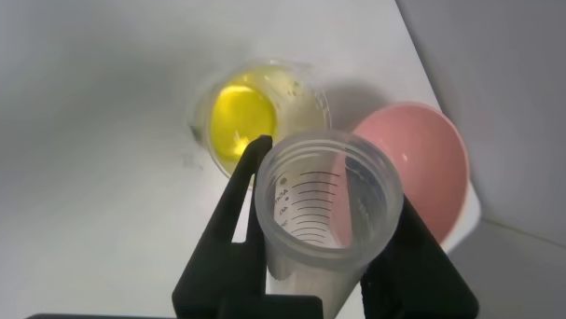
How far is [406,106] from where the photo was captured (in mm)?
258

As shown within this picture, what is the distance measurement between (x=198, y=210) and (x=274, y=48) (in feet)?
0.55

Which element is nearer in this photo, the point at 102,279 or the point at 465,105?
the point at 102,279

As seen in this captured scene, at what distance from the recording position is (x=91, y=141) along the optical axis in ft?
0.81

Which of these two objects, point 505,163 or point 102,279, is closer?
point 102,279

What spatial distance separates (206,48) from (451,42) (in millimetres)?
235

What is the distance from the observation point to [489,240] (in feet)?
1.39

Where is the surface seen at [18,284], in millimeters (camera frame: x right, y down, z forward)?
(-214, 101, 241)

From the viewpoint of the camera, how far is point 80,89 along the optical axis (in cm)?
24.0

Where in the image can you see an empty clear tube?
(304, 262)

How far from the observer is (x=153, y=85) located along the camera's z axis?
0.26 metres

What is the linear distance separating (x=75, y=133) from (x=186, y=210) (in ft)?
0.36

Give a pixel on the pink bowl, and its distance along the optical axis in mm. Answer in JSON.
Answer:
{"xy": [425, 169], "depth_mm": 314}

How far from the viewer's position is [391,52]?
0.33m

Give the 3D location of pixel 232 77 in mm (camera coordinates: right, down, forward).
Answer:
(-46, -74, 277)

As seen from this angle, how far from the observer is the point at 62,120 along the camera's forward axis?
0.24 m

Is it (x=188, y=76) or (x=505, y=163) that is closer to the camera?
(x=188, y=76)

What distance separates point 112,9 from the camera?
241mm

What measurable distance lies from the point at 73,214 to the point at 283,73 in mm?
221
